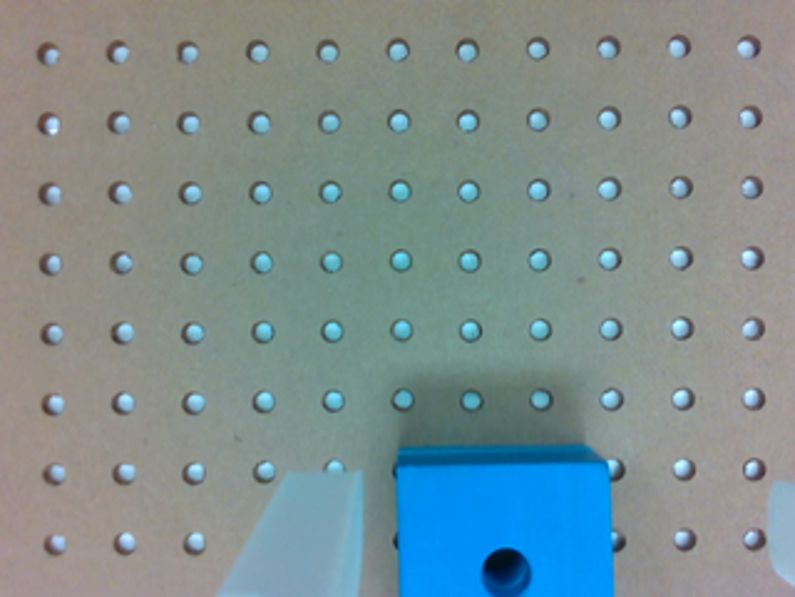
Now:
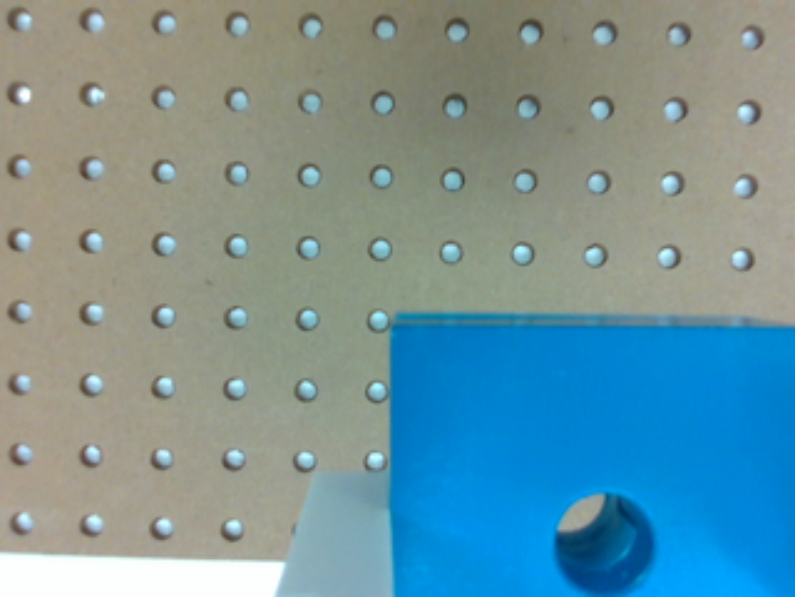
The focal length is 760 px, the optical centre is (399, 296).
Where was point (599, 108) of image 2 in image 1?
[608, 258]
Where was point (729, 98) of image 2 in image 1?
[732, 245]
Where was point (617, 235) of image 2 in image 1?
[631, 379]
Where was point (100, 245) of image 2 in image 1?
[132, 406]
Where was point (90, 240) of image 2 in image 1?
[122, 401]
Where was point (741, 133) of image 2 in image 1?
[746, 277]
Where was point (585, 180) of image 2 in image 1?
[597, 327]
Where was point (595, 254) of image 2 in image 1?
[611, 398]
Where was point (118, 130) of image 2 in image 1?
[147, 296]
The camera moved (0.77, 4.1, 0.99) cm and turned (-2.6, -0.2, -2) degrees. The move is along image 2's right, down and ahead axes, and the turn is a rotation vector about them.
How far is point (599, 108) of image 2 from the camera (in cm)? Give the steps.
In image 1: (608, 258)
Lens distortion: small
With the camera's turn undone = (608, 258) rotated by (2.6, 0.2, 2) degrees = (613, 231)
Disparity in y = 231 - 108 = 123 px
Pixels from centre = 231 - 296 = -65 px
Depth = (focal length * move down - pixels from centre * move ahead) / disparity = (760 * 4.1 - (-65) * 0.99) / 123 = (3116 - (-64.35)) / 123 = 3180.35 / 123 = 25.9 cm
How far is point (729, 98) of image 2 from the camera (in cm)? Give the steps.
In image 1: (732, 245)
Lens distortion: small
With the camera's turn undone = (732, 245) rotated by (2.6, 0.2, 2) degrees = (739, 222)
Disparity in y = 222 - 98 = 124 px
Pixels from centre = 222 - 296 = -74 px
Depth = (focal length * move down - pixels from centre * move ahead) / disparity = (760 * 4.1 - (-74) * 0.99) / 124 = (3116 - (-73.26)) / 124 = 3189.26 / 124 = 25.7 cm
